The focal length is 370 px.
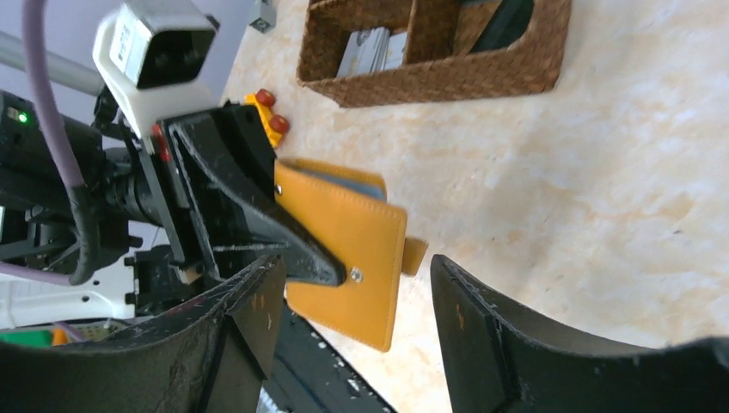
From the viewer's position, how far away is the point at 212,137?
0.672 feet

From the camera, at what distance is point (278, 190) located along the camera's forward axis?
0.689 feet

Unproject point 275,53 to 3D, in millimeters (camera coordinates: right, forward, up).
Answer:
(-143, 594, 249)

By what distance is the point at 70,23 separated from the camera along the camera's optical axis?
54.2 centimetres

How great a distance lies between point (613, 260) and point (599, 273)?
14 millimetres

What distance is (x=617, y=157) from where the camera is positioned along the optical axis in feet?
0.925

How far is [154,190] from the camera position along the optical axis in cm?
21.1

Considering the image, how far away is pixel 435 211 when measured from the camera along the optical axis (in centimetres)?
37.5

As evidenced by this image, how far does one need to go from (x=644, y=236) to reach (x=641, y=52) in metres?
0.141

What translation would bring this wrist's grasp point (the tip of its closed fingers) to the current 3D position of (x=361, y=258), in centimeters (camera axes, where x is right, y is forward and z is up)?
(0.2, 5.3, -0.6)

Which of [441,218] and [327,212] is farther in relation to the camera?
[441,218]

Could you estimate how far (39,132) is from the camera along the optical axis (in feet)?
0.679

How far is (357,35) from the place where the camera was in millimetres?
458

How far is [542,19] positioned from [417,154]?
0.559 ft

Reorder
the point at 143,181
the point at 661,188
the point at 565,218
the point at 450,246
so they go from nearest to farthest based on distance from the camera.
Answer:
the point at 143,181, the point at 661,188, the point at 565,218, the point at 450,246

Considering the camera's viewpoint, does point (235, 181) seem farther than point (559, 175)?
No

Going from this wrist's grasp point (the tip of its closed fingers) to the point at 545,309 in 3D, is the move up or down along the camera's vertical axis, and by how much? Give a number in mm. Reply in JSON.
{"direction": "down", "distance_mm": 61}

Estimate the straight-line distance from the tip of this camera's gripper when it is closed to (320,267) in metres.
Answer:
0.062

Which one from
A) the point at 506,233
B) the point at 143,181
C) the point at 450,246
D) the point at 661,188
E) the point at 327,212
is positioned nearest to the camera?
the point at 327,212

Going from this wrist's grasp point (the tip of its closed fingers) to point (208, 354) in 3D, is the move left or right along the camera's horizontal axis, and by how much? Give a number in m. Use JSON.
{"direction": "left", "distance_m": 0.028}

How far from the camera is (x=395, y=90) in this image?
37.9 centimetres

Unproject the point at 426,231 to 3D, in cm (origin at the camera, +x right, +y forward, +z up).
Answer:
(6.3, 37.8, -2.2)

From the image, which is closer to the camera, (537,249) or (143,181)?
(143,181)

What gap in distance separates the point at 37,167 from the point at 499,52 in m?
0.305

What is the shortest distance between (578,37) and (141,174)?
354 mm

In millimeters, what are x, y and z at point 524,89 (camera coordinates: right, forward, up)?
(138, 319, 103)

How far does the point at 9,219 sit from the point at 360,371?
33.6 cm
